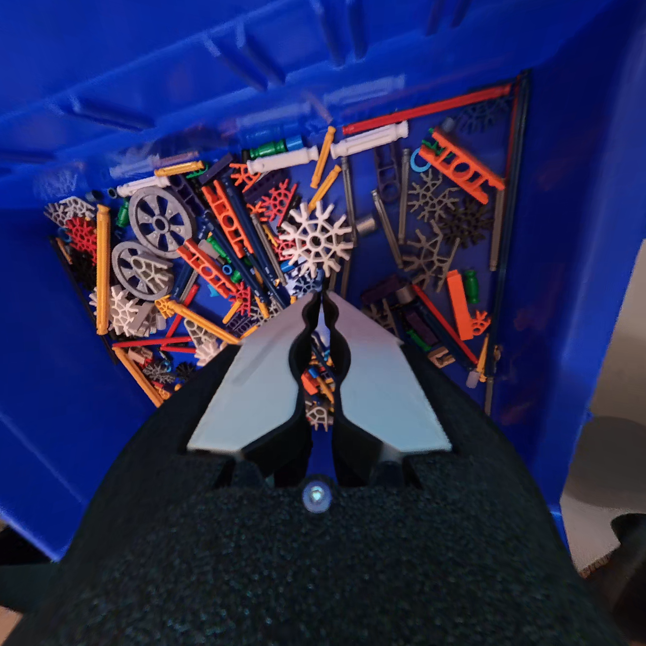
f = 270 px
the blue plastic bin at pixel [576, 209] observed depth (centimetres): 9
the white snowflake connector at pixel [316, 241] observed depth (centimetres): 14
the surface at [576, 135] observed depth (centimetres): 8
the surface at [506, 5] observed depth (centimetres): 6
the surface at [212, 317] observed depth (centimetres): 19
